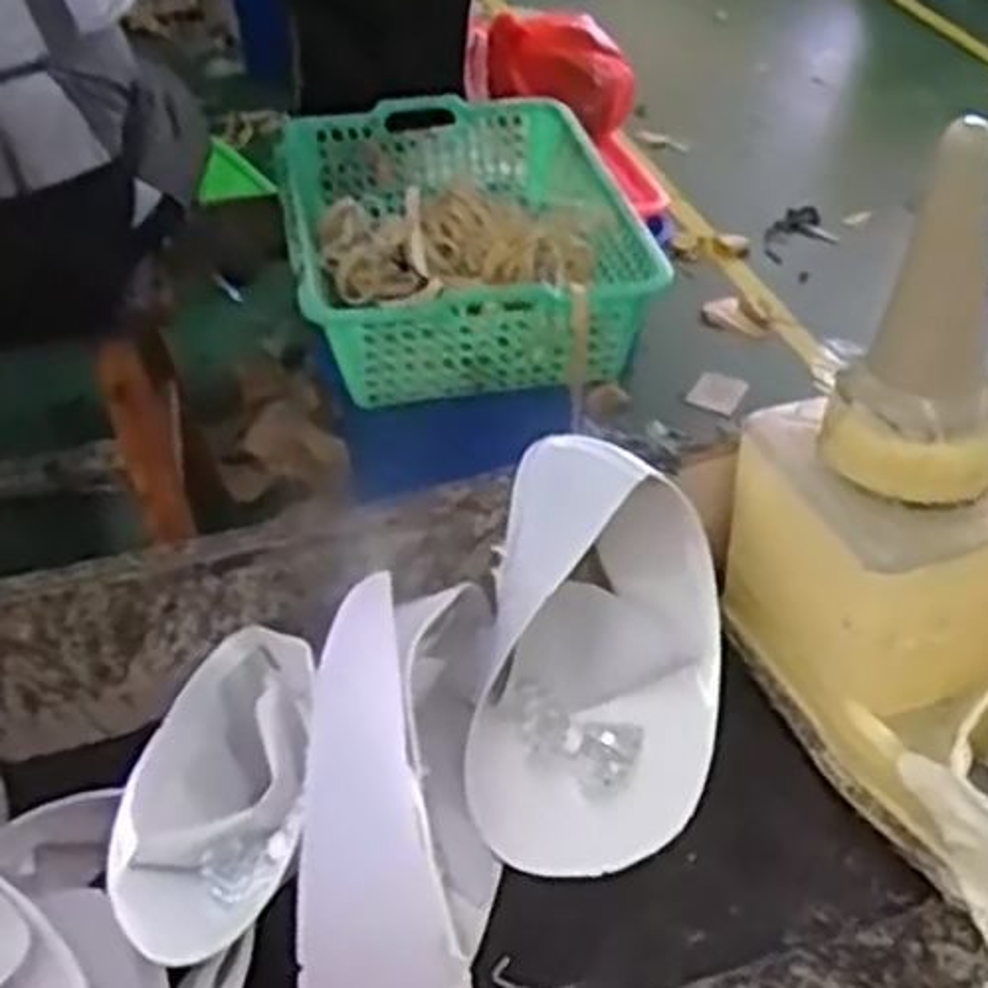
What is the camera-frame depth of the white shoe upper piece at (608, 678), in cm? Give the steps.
Edge pixels: (631, 454), (563, 879)
True span across the view ≈ 18.6 cm
Apparent span = √((631 − 563)² + (879 − 454)²) = 430 px
Focal length ≈ 1280 px
Distance from the camera = focal length × true span / apparent span = 1280 × 18.6 / 430 = 55.4 cm
